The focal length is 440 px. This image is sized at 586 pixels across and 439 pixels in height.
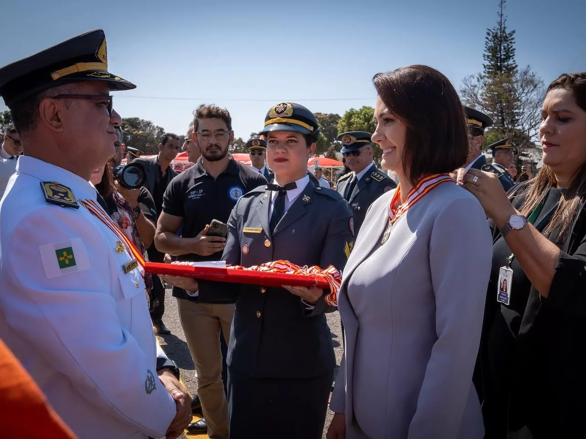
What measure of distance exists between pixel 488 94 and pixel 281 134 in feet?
118

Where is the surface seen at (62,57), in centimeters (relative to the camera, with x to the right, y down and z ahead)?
(-90, -63, 174)

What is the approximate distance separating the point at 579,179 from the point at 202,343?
10.2ft

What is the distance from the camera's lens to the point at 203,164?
14.2ft

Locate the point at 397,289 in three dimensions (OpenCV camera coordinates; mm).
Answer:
(418, 282, 1740)

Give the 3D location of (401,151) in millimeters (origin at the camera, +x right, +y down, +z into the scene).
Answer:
(486, -305, 1947)

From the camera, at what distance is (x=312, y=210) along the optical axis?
9.24 ft

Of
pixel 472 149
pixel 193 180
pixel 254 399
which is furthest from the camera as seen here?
pixel 193 180

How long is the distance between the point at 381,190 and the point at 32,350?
629cm

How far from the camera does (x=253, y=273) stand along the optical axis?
7.82 feet

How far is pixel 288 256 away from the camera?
9.06 feet

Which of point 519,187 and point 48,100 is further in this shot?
point 519,187

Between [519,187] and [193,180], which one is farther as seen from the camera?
[193,180]

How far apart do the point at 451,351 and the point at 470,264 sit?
34 cm

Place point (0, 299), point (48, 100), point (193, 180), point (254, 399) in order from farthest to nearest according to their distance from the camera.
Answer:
1. point (193, 180)
2. point (254, 399)
3. point (48, 100)
4. point (0, 299)

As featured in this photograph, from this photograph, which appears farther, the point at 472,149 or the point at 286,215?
the point at 472,149

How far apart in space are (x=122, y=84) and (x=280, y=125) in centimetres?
128

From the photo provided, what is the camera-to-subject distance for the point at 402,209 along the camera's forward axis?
77.1 inches

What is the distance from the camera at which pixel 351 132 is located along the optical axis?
8366 millimetres

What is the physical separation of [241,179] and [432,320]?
2.85 metres

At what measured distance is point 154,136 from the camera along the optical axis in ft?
196

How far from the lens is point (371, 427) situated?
1.82 meters

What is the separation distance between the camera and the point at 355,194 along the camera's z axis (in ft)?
24.3
